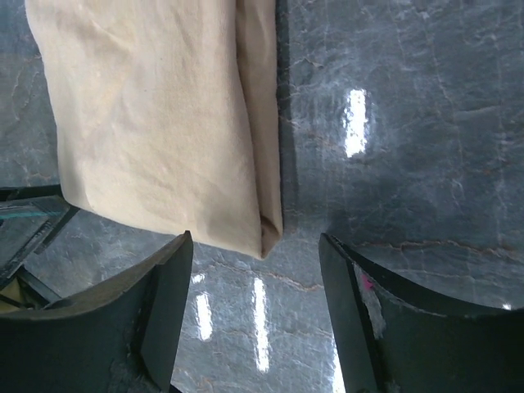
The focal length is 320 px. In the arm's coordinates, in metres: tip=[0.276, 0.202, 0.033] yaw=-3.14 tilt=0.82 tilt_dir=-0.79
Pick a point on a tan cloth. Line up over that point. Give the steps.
Tan cloth: pixel (162, 85)
Spot straight below the gripper: (259, 240)
Offset right in the picture ≈ -0.046 m
Offset up in the picture ≈ 0.069 m
Picture right, in the arm's axes = (cos(yaw), sin(yaw)) = (cos(-3.14), sin(-3.14)) = (-1.000, -0.002)
Picture up, in the arm's axes = (-sin(yaw), cos(yaw)) = (0.002, -1.000)
Move = offset right * picture right + offset up * picture up = -0.046 * (-1.000, -0.002) + 0.069 * (0.002, -1.000) = (0.046, -0.069) m
Goal = tip + move = (0.276, 0.202) + (0.046, -0.069) = (0.322, 0.133) m
Length of the move = sqrt(0.046^2 + (-0.069)^2) = 0.083 m
Lined up already (within 0.02 m)? 0.083 >= 0.02, so no
